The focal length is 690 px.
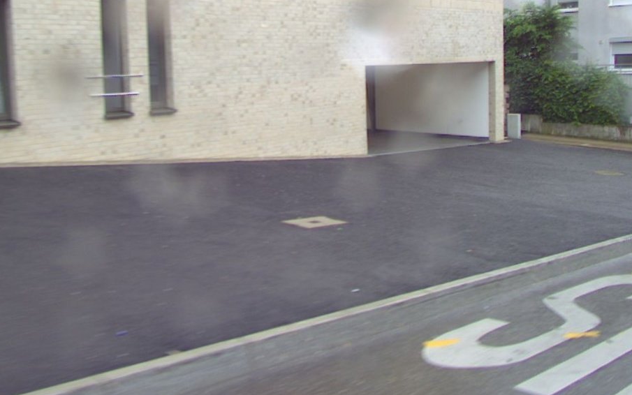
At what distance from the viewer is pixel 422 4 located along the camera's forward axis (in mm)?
19593

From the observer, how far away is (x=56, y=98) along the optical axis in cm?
1162

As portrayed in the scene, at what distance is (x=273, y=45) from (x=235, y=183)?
17.6 ft

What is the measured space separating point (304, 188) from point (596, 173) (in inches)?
348

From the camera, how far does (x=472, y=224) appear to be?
907cm

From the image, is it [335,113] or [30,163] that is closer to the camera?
[30,163]

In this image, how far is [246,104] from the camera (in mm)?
14966

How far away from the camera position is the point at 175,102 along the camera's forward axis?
44.5 ft

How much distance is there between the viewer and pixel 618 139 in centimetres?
2797

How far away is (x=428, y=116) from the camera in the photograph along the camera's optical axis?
25172 millimetres

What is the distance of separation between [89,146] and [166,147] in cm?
172

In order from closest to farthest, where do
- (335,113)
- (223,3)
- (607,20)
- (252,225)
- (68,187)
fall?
(252,225) → (68,187) → (223,3) → (335,113) → (607,20)

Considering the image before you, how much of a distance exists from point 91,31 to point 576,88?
22.5 metres

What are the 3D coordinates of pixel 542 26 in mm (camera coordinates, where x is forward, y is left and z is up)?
(29984, -9530, 7030)

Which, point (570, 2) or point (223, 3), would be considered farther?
point (570, 2)

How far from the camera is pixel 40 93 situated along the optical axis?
11.3m

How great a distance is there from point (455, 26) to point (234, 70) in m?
8.97

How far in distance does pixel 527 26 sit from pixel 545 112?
357 centimetres

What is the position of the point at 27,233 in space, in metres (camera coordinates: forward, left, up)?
(6.56, 2.81, -0.35)

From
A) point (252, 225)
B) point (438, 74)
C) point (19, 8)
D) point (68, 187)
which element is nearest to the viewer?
point (252, 225)

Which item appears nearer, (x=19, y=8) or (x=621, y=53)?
(x=19, y=8)

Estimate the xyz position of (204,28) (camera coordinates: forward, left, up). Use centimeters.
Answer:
(1382, 230, 332)

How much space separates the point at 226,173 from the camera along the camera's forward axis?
12.1m
